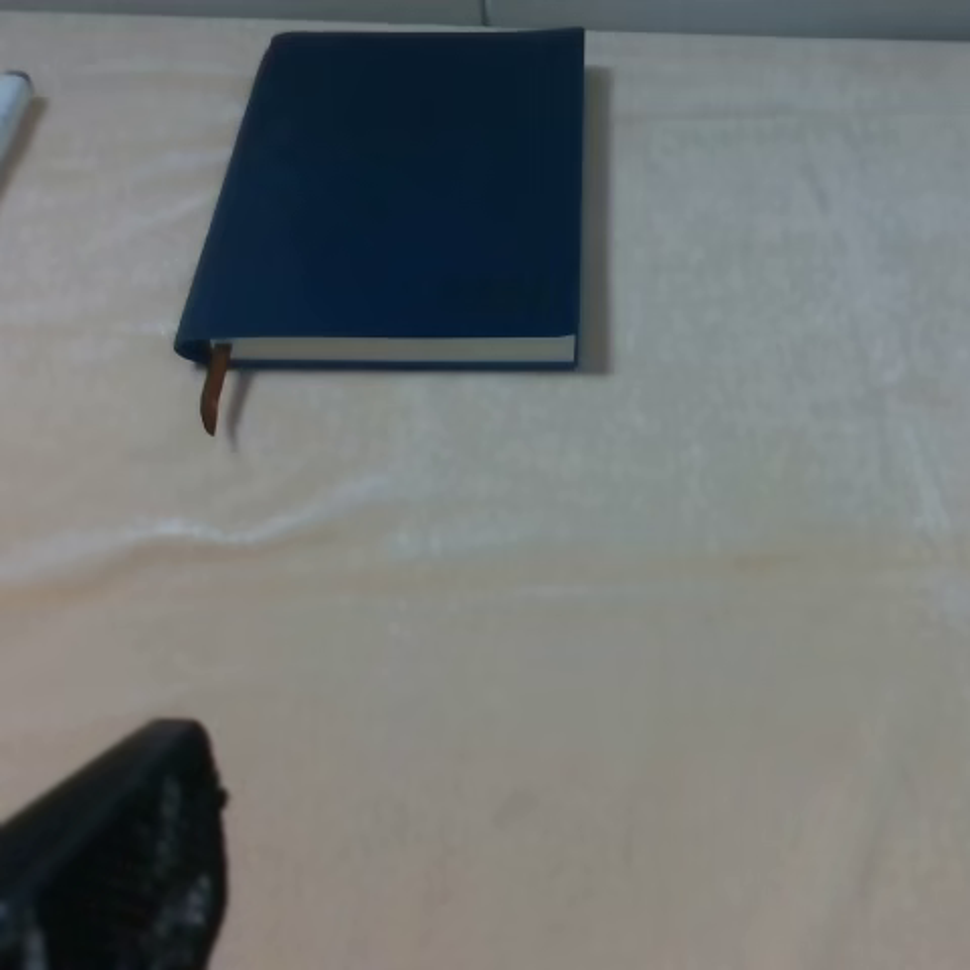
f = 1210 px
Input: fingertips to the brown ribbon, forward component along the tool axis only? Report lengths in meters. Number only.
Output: 0.350
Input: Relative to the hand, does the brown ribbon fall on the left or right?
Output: left
